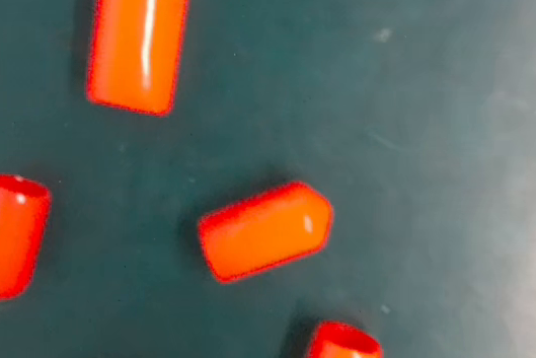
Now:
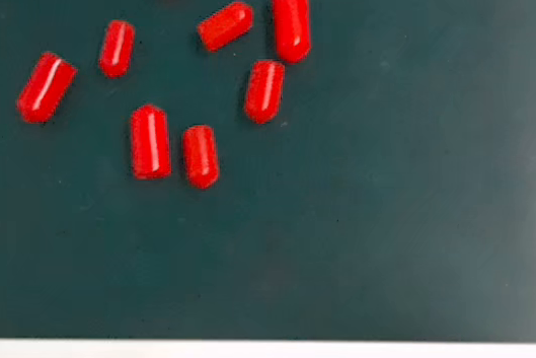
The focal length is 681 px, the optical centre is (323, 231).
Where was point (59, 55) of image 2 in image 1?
out of view
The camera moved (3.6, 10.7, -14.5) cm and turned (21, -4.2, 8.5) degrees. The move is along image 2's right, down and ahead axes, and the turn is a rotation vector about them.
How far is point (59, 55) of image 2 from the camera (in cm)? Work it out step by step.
Same point in image 1: out of view, so can't triangulate
Depth by eye ≈ 24.7 cm
